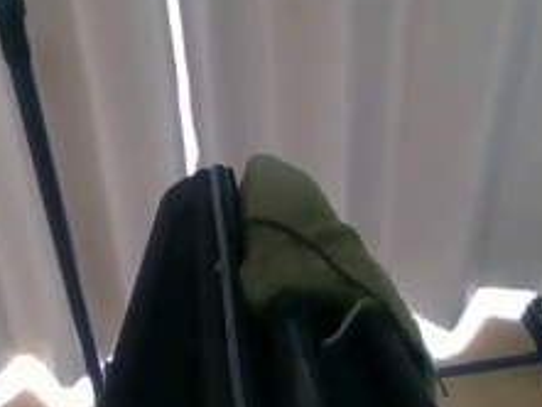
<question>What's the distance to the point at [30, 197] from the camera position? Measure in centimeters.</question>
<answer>106.3cm</answer>
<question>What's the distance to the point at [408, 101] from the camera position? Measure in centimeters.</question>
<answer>112.6cm</answer>
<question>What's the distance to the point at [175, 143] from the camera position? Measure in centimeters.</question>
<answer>105.0cm</answer>
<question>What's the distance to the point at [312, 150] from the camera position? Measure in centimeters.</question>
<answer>112.5cm</answer>
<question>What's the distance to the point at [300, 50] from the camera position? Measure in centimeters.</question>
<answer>102.3cm</answer>
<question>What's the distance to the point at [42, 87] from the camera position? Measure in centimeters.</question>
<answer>99.1cm</answer>
